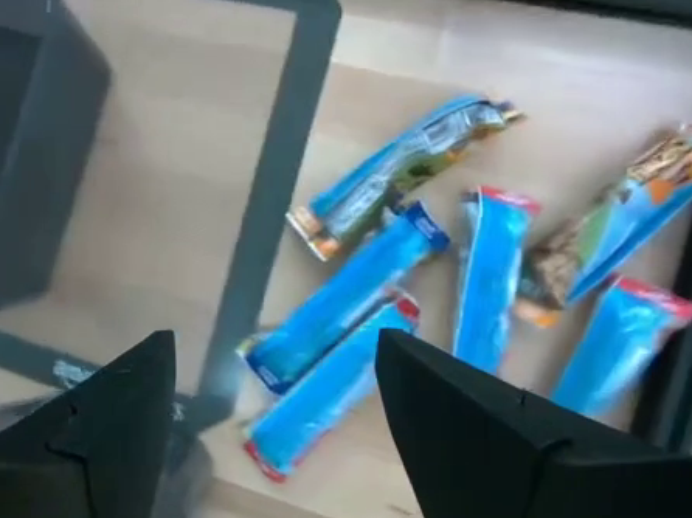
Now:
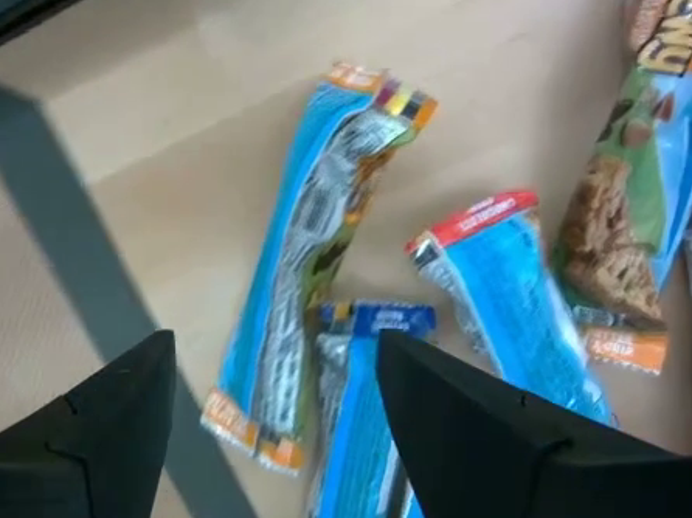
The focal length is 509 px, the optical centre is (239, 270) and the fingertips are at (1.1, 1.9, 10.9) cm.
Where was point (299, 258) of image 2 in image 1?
[412, 151]
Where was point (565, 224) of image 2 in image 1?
[545, 236]
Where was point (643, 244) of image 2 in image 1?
[577, 258]
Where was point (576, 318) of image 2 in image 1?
[520, 283]
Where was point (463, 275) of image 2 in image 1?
[482, 219]
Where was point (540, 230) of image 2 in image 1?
[531, 226]
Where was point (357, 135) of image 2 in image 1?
[481, 111]
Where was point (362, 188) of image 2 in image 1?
[466, 142]
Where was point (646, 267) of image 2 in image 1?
[571, 273]
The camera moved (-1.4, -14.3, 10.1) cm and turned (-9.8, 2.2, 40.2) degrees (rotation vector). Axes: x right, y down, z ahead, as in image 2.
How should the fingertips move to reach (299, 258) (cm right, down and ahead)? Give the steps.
In image 1: (412, 151)
Lens distortion: small
Corrected for the turn = (412, 151) rotated by (9.8, -2.2, -40.2) degrees = (249, -22)
Disparity in y = -22 - 258 = -280 px
Pixels from centre = -22 - 270 = -292 px
Depth = (focal length * move down - pixels from centre * move ahead) / disparity = (509 * (-14.3) - (-292) * 10.1) / (-280) = (-7278.7 - (-2949.2)) / (-280) = -4329.5 / (-280) = 15.5 cm
Right of the camera = (x - centre x) * depth / focal length = (299 - 239) * 15.5 / 509 = 1.8 cm
Down from the camera = (y - centre y) * depth / focal length = (258 - 270) * 15.5 / 509 = -0.4 cm
Offset = (right, down, depth) - fingertips = (1.8, -0.4, 15.5) - (1.1, 1.9, 10.9) = (0.7, -2.3, 4.6) cm
If I closed now, would that point be between the fingertips? no
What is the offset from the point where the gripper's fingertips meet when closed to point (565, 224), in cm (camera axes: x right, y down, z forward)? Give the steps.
In image 1: (545, 236)
Lens distortion: small
Corrected for the turn = (545, 236) rotated by (9.8, -2.2, -40.2) degrees = (411, -38)
Disparity in y = -38 - 224 = -262 px
Pixels from centre = -38 - 270 = -308 px
Depth = (focal length * move down - pixels from centre * move ahead) / disparity = (509 * (-14.3) - (-308) * 10.1) / (-262) = (-7278.7 - (-3110.8)) / (-262) = -4167.9 / (-262) = 15.9 cm
Right of the camera = (x - centre x) * depth / focal length = (565 - 239) * 15.9 / 509 = 10.2 cm
Down from the camera = (y - centre y) * depth / focal length = (224 - 270) * 15.9 / 509 = -1.4 cm
Offset = (right, down, depth) - fingertips = (10.2, -1.4, 15.9) - (1.1, 1.9, 10.9) = (9.1, -3.3, 5.0) cm
If I closed now, would that point be between the fingertips? no
